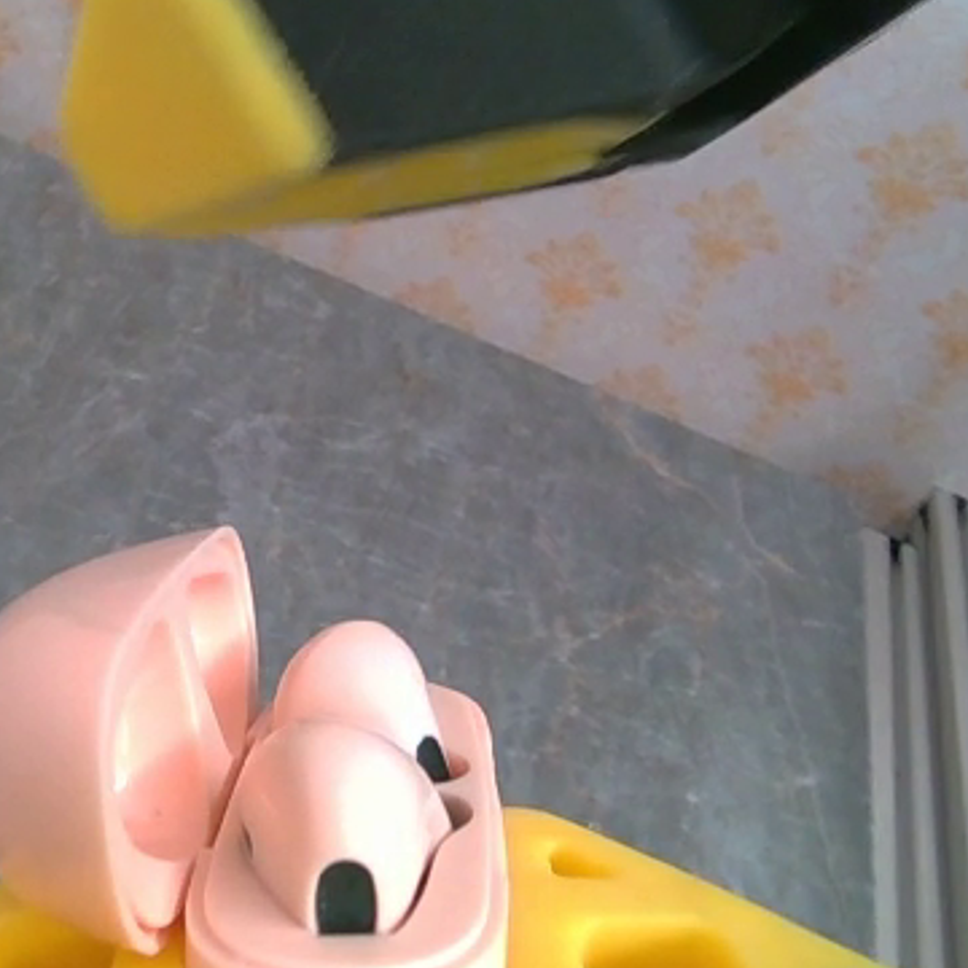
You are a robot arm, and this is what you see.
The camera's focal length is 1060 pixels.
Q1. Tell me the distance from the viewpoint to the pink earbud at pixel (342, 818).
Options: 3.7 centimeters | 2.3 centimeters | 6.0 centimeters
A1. 6.0 centimeters

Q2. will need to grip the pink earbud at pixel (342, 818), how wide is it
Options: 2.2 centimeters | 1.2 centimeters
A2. 1.2 centimeters

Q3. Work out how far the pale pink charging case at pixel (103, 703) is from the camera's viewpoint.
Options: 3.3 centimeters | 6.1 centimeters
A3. 6.1 centimeters

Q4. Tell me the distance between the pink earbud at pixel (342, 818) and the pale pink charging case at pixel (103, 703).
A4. 1.5 centimeters.

